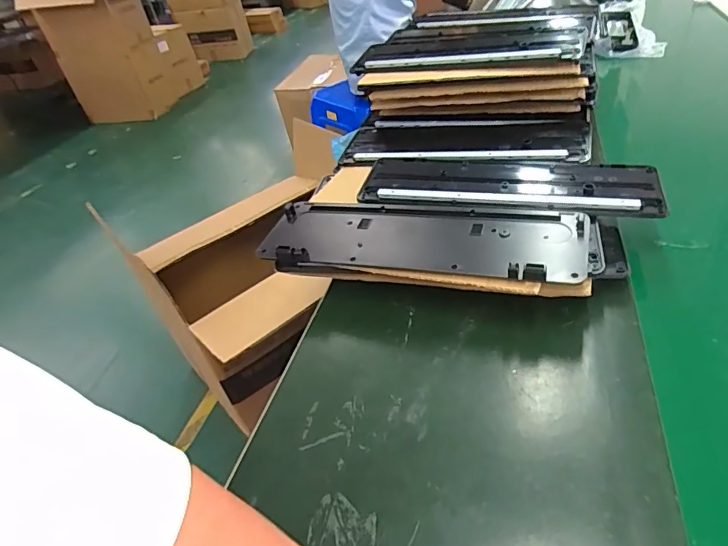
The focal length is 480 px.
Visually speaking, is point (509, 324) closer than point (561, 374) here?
No

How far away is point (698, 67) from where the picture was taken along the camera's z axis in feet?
5.696

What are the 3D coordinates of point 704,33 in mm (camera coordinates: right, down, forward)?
(1303, -917, 1614)

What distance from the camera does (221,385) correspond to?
3.883 feet

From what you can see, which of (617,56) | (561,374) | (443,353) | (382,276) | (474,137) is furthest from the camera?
(617,56)

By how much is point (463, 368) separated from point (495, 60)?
45.3 cm

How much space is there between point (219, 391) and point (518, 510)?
97.7cm

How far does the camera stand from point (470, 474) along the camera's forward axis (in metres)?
0.365

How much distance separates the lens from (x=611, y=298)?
470 mm

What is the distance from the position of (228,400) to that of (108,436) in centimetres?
98.9

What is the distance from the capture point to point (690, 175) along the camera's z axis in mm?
1949

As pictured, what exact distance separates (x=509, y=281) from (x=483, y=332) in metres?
0.063

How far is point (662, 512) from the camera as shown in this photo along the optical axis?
31.2cm

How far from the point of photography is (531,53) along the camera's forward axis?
0.616 meters

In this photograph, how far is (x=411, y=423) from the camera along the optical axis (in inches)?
16.02

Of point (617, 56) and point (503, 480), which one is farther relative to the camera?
point (617, 56)

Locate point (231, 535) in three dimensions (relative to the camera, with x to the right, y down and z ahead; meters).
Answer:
(-0.067, 0.137, 0.269)

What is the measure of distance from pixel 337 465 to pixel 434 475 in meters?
0.079

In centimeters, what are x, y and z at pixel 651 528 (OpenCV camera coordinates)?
(19.5, 17.2, 30.8)

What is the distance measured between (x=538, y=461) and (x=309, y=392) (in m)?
0.211

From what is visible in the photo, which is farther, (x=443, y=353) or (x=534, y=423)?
(x=443, y=353)

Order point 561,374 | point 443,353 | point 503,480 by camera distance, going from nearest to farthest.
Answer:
point 503,480 → point 561,374 → point 443,353

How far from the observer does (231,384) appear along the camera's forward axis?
1.177 meters
